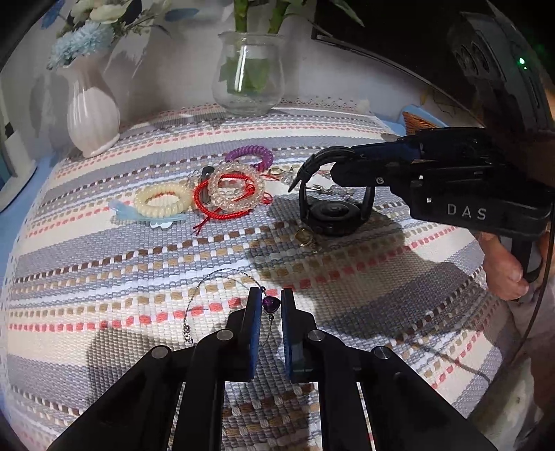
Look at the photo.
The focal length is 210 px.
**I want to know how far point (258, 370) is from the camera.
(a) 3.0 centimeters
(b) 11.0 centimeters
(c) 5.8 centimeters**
b

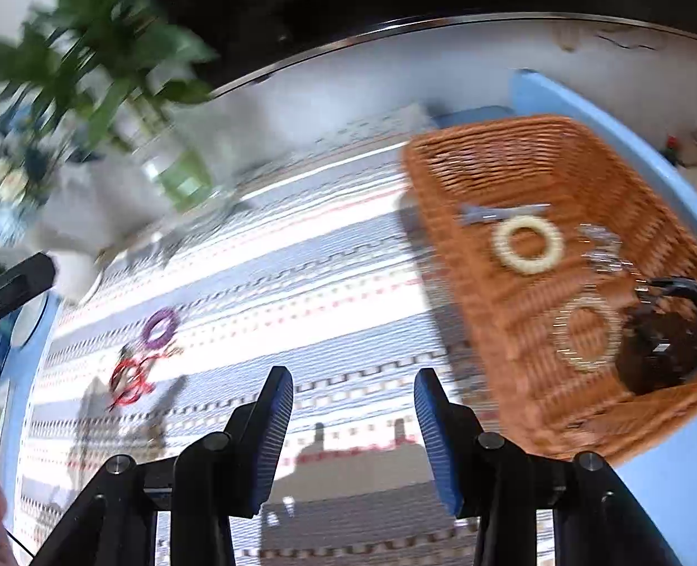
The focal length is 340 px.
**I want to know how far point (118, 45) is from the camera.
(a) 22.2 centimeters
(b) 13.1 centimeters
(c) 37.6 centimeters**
a

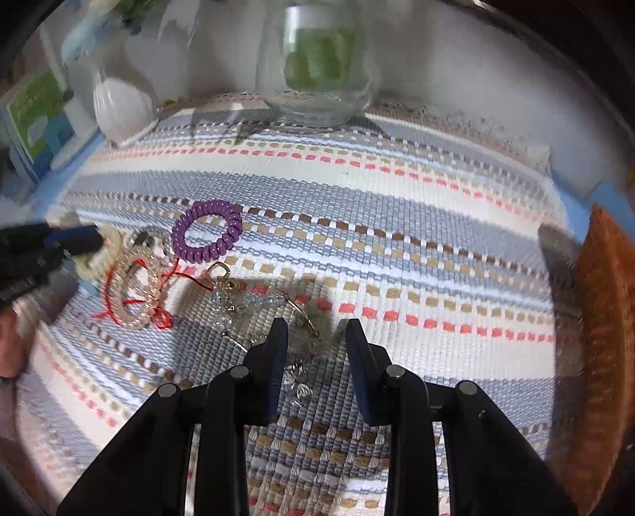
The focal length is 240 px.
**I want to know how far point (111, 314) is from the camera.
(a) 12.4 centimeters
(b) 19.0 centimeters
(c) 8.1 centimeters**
a

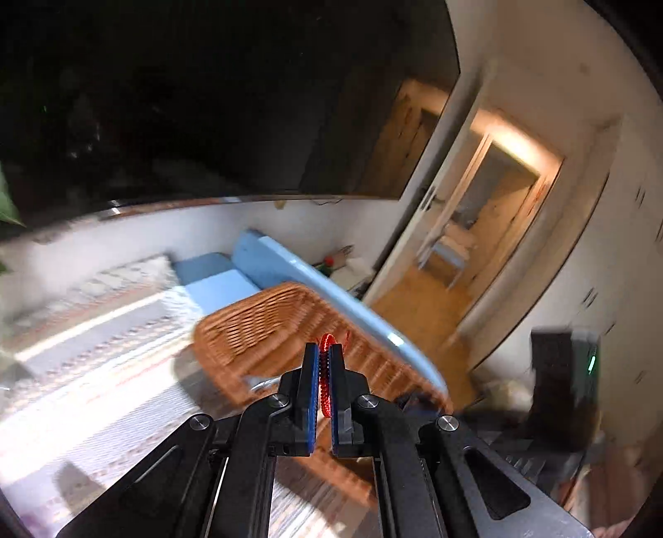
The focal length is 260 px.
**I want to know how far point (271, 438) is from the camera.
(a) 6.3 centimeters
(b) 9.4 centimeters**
a

